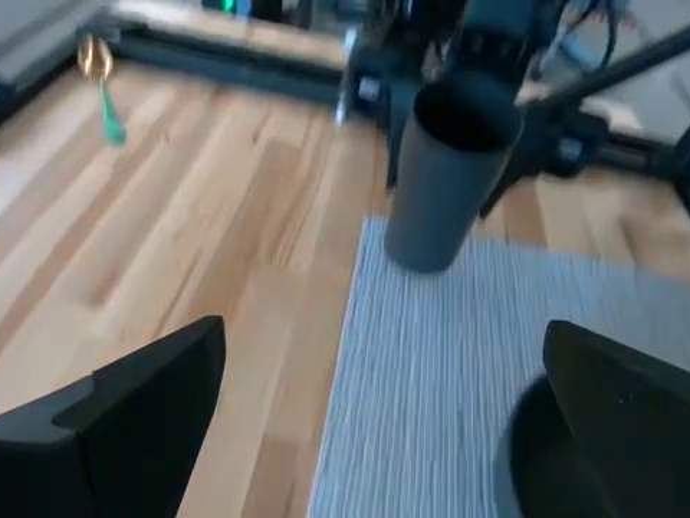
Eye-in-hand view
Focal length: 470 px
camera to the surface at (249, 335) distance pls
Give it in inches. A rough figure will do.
13
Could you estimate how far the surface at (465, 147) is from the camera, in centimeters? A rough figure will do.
36
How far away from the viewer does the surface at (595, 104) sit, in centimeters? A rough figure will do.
65
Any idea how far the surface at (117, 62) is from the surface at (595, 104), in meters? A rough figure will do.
0.63
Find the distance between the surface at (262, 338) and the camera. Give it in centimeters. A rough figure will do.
34
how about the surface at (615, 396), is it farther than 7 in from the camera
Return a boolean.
false
